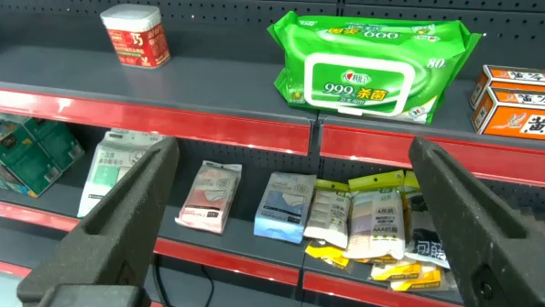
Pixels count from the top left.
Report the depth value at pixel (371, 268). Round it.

66 cm

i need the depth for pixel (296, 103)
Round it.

40 cm

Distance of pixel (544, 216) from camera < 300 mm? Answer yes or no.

no

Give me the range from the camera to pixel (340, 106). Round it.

37 cm

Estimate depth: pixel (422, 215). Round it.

65 cm

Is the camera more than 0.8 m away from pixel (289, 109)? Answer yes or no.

no

